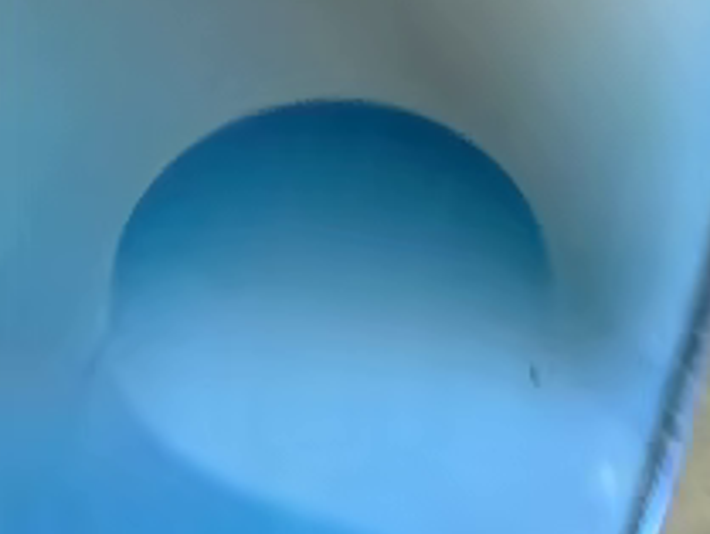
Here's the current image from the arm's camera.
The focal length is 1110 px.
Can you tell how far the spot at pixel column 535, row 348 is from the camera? Around 0.12m.
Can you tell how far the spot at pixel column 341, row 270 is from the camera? Around 0.11m.
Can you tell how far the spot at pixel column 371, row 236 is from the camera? Around 0.11m.
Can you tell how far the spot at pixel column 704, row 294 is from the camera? Around 0.12m.
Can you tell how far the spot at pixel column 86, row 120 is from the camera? Around 0.10m.
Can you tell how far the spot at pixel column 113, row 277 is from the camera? Around 0.11m.
